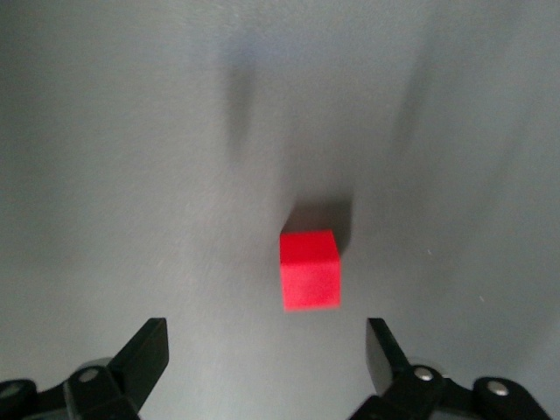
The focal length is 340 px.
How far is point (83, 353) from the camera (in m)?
0.28
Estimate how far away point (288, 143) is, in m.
0.20
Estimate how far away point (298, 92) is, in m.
0.19
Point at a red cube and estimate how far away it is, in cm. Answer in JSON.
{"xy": [310, 258], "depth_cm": 19.8}
